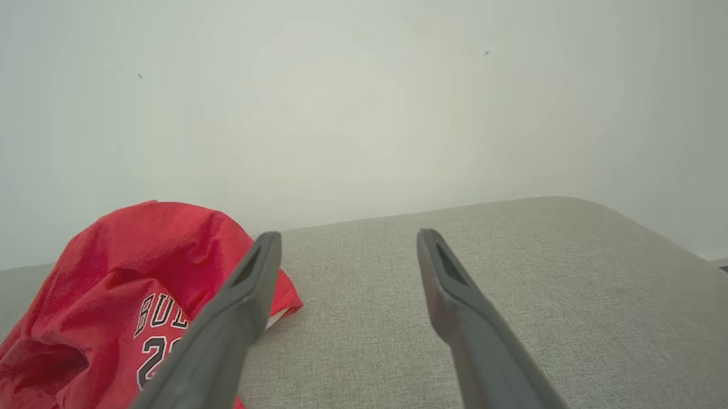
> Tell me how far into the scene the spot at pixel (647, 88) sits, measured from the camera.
588 millimetres
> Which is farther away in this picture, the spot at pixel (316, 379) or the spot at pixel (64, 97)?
the spot at pixel (64, 97)
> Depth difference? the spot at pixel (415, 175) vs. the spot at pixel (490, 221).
197 millimetres
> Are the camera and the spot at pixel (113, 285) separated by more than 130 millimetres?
yep
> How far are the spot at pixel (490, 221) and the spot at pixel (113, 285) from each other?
397 millimetres
